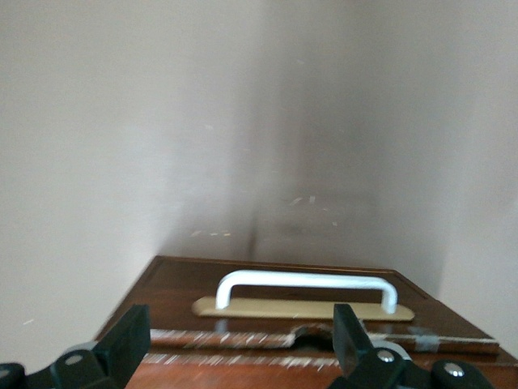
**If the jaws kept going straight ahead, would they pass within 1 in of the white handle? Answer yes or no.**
no

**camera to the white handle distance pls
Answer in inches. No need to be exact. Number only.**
11

